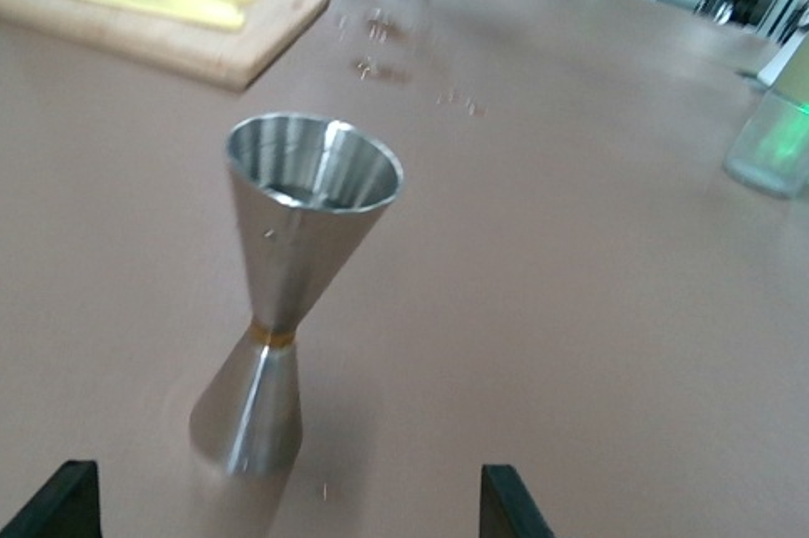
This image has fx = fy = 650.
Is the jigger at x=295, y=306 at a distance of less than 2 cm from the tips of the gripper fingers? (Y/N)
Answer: N
